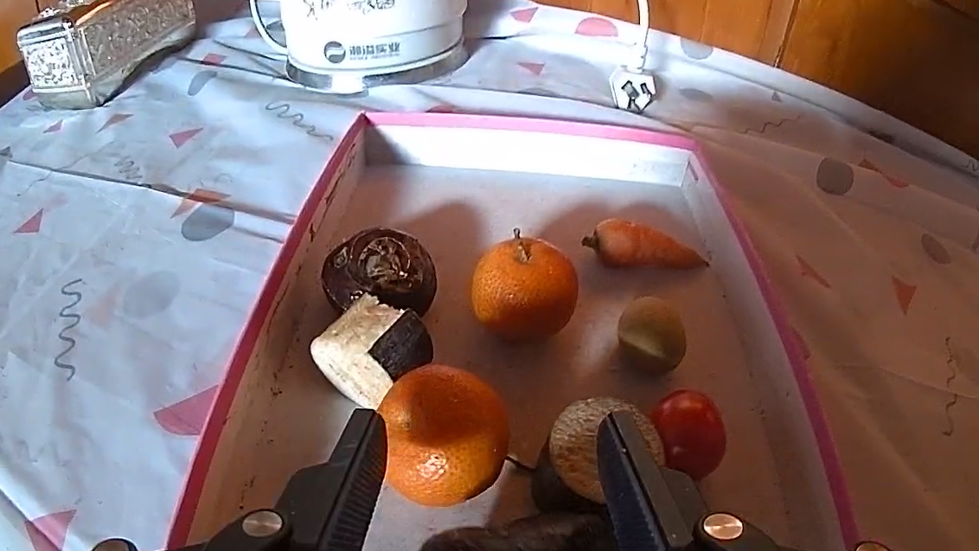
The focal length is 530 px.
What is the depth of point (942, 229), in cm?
30.1
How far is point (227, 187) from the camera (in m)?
0.27
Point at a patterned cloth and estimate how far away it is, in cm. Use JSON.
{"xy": [35, 317], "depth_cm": 19.6}
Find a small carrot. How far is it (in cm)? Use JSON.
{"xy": [621, 242], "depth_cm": 22.6}
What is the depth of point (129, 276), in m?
0.22
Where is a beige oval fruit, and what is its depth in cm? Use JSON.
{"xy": [649, 324], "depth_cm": 18.7}
